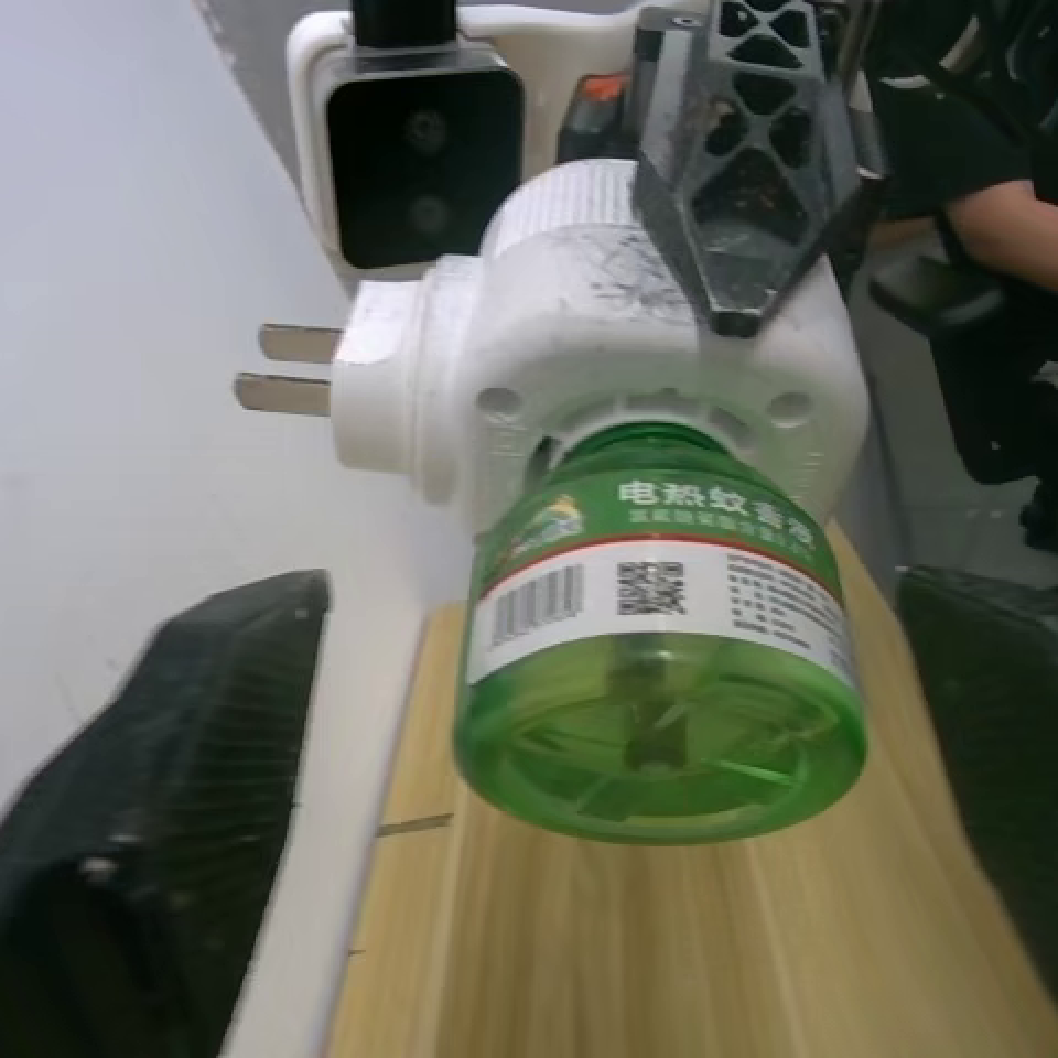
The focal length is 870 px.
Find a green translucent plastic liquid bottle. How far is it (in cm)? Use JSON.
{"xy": [657, 682], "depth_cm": 7.8}
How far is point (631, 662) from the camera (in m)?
0.08
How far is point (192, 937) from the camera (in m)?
0.06
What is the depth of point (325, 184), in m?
0.16
